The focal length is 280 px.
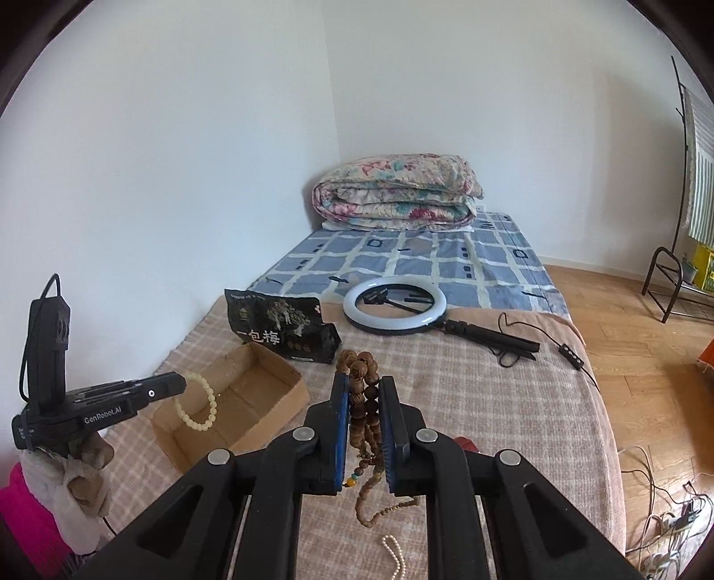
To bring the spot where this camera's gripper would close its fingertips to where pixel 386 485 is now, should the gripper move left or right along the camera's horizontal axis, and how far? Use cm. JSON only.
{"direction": "right", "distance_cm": 3.5}

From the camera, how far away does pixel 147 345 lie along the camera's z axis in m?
0.52

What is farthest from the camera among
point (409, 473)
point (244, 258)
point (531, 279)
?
point (244, 258)

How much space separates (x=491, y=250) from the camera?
0.96 meters

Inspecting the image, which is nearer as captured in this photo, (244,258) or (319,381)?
(319,381)

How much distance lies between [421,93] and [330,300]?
1309mm

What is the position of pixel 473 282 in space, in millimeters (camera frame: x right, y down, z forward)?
(341, -84, 774)

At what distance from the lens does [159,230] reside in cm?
52.6

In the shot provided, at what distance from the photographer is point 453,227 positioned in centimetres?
112.3

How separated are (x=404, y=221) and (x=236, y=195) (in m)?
0.73

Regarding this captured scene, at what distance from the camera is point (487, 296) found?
0.70 meters

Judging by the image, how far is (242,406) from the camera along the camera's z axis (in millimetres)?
448

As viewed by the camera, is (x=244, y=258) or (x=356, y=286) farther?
(x=244, y=258)

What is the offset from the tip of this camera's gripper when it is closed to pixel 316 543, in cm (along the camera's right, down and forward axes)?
(-5.6, 26.2, 12.6)

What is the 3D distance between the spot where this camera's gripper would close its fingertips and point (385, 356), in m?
0.41

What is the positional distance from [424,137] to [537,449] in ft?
5.04

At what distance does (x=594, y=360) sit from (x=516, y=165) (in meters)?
1.11

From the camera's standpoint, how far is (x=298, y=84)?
935mm

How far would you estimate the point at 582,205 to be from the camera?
1.18 metres

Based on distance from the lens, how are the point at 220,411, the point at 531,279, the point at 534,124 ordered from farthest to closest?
the point at 534,124 → the point at 531,279 → the point at 220,411

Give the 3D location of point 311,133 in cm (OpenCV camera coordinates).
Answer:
(-23.7, -87.1, 113.8)

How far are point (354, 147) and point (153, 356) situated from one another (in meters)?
1.49

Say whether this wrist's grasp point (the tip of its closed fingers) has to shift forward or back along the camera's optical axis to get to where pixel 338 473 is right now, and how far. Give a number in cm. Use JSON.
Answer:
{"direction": "back", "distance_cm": 6.5}

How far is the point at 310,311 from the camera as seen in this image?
0.48 meters

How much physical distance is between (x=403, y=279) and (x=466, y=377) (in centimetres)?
37.6

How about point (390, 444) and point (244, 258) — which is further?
point (244, 258)

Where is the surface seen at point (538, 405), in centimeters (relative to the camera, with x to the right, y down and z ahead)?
(31.0, 16.5, 38.2)
